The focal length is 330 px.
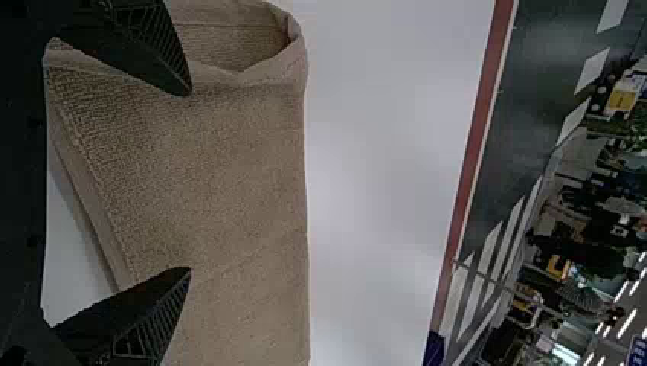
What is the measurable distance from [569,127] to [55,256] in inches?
292.42

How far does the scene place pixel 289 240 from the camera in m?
0.322

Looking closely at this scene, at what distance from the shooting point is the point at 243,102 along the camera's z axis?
0.238 m

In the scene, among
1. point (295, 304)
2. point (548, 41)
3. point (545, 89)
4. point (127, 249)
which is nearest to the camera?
point (127, 249)

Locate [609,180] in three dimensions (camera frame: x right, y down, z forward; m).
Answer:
(5.292, -0.014, 6.050)

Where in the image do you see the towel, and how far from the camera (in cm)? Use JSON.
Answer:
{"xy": [235, 166], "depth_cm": 25.1}

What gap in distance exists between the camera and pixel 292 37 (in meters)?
0.246

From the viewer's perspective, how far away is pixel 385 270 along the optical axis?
0.525 m

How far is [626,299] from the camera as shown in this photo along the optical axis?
248.29 inches

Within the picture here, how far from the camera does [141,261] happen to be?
22.4 centimetres

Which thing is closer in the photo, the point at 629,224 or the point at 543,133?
the point at 543,133

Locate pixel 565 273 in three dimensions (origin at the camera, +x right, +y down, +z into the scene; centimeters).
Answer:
(465.9, 178.1, 630.3)

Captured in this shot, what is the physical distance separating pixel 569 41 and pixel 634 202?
3.674 metres

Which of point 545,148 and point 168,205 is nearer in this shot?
point 168,205

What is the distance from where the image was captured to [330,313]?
0.445 metres

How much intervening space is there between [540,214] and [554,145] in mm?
1669

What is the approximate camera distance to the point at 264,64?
0.234 metres

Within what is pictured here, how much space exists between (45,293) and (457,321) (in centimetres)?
549.9
